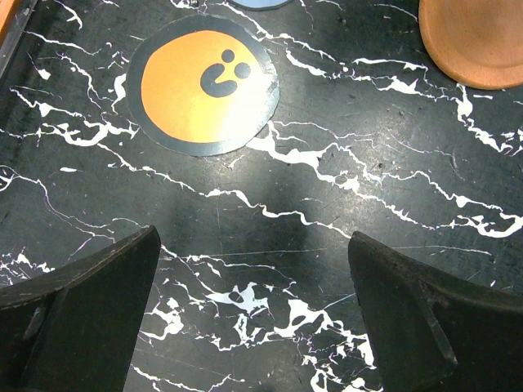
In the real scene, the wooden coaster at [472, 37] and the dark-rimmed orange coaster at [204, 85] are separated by 15.6 centimetres, point to point.
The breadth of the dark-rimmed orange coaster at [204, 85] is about 8.7 centimetres.
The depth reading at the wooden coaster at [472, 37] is 18.0 centimetres.
